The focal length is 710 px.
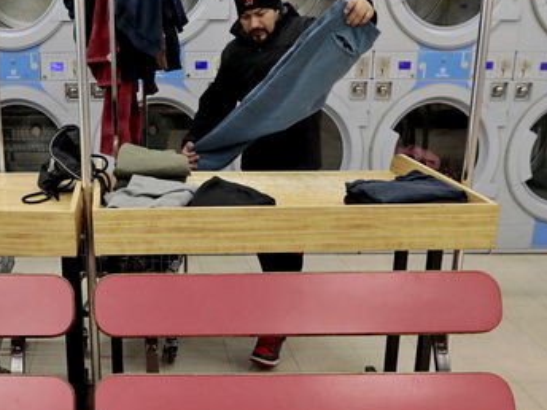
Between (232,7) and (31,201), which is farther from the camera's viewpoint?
(232,7)

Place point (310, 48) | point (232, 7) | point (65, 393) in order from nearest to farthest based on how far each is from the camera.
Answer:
point (65, 393) < point (310, 48) < point (232, 7)

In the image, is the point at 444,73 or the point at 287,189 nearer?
the point at 287,189

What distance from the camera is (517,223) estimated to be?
467cm

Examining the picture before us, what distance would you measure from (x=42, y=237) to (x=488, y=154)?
128 inches

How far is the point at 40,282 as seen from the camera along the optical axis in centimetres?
194

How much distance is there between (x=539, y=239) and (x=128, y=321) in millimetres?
3501

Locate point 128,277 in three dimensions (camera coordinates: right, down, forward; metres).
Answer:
(-0.40, 0.20, 1.95)

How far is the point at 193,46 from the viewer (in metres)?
4.18

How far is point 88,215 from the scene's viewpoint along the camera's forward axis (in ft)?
6.95

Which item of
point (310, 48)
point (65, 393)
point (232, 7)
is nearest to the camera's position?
point (65, 393)

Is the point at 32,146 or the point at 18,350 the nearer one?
the point at 18,350

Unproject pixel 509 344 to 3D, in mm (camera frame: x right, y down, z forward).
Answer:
(1118, 664, 3396)

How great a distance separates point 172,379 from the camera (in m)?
1.86

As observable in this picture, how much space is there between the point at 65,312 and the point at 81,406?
676 mm

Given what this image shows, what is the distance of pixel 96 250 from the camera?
202 cm

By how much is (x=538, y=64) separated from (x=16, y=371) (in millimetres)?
3583

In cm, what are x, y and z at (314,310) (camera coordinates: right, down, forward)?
(11, 30, 200)

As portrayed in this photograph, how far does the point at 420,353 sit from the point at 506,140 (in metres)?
2.37

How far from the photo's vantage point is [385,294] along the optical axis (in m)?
2.03

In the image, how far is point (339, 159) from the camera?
4.62 m

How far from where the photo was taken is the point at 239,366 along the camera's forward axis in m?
3.12

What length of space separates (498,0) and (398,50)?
0.63 m
